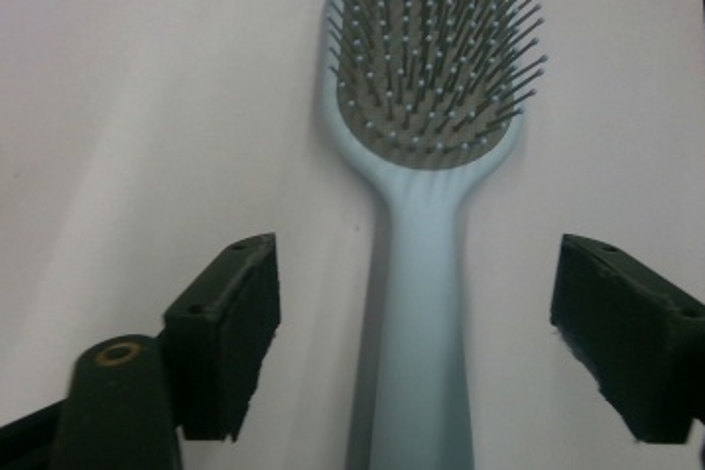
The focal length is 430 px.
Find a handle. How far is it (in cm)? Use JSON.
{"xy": [422, 439], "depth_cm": 11.8}
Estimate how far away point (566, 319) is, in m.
0.10
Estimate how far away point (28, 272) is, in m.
0.15
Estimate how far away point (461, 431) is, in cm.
12.5
